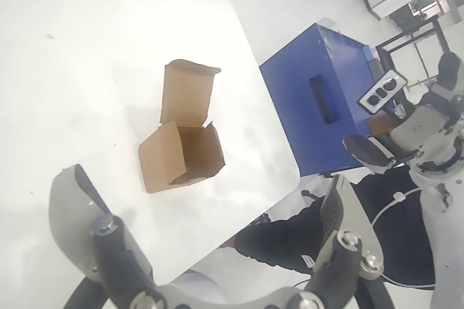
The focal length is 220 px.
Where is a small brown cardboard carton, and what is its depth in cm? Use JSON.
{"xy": [188, 83], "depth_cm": 28.6}
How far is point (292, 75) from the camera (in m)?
0.642
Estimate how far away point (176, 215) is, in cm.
36.4
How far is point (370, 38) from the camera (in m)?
4.153
